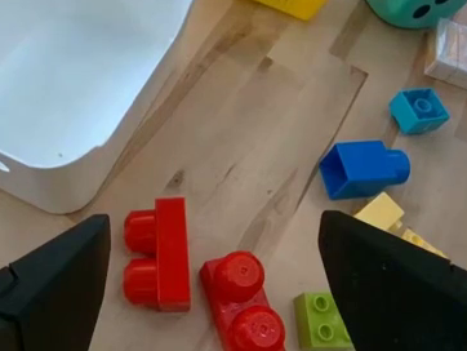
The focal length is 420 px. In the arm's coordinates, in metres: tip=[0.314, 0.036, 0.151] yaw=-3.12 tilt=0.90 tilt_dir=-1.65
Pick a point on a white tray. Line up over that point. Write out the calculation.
White tray: pixel (40, 67)
Where the gripper would land: (161, 330)
Error right in the picture ≈ -0.104 m
Error up in the picture ≈ 0.197 m
Picture right, in the arm's axes = (cos(yaw), sin(yaw)) = (cos(-3.12), sin(-3.12)) = (-1.000, -0.022)
Picture up, in the arm's axes = (-sin(yaw), cos(yaw)) = (0.022, -1.000)
Move = error right × picture right + error up × picture up = -0.104 × (-1.000, -0.022) + 0.197 × (0.022, -1.000) = (0.108, -0.195) m
New position = tip + move = (0.314, 0.036) + (0.108, -0.195) = (0.422, -0.159) m
Length of the move = √(0.108² + (-0.195)²) = 0.223 m
Lined up to begin with (within 0.02 m)? 0.223 ≥ 0.02, so no
